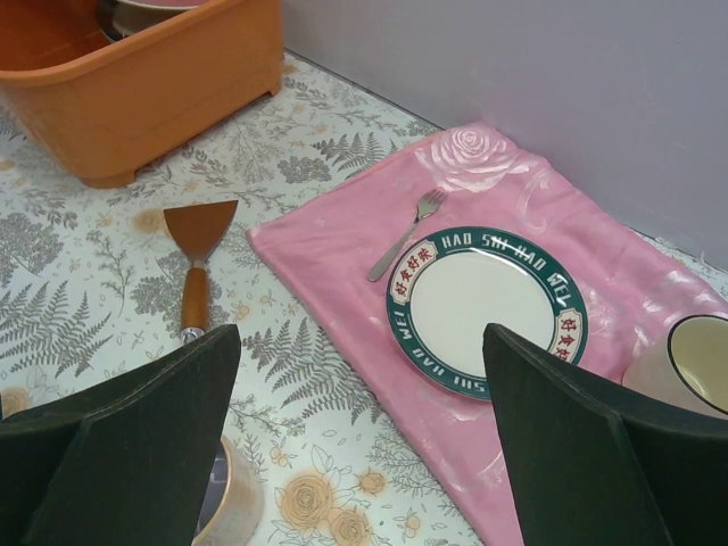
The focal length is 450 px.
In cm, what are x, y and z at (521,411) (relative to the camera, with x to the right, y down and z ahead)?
(4.0, 3.4, 11.4)

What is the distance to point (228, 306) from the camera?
0.467 m

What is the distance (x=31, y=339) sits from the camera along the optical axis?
442 mm

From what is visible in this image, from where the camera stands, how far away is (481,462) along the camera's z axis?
0.376m

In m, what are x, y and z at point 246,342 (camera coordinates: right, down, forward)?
(-0.118, 0.065, 0.444)

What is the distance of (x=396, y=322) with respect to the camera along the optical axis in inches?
17.13

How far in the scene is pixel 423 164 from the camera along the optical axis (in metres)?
0.576

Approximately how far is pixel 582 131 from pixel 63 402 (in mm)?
579

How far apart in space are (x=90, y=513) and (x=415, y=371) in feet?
1.181

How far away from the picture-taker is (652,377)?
0.370 m

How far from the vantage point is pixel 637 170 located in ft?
1.685

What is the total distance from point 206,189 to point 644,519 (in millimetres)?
569

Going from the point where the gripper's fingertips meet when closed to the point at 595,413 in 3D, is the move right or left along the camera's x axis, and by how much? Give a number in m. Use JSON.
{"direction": "right", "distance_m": 0.042}

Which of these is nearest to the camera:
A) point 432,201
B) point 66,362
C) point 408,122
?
point 66,362

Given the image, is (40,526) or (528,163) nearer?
(40,526)

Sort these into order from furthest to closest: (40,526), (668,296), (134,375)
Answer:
(668,296) > (134,375) > (40,526)

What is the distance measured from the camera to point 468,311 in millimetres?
458

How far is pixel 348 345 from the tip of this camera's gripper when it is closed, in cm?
28.7

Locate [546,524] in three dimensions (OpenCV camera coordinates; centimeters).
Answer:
(4.1, 5.5, 9.8)

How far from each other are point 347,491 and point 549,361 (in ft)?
1.027

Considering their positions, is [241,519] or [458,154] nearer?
[241,519]

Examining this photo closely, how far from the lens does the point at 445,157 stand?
57.9 cm

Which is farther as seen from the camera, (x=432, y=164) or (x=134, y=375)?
(x=432, y=164)

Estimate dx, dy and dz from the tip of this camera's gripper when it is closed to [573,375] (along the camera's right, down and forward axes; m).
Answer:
(0.048, 0.002, -0.051)

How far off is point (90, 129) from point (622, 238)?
0.592 m

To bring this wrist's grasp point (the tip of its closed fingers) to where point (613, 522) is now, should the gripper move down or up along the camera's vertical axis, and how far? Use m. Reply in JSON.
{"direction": "down", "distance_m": 0.021}

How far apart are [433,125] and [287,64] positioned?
0.872 ft
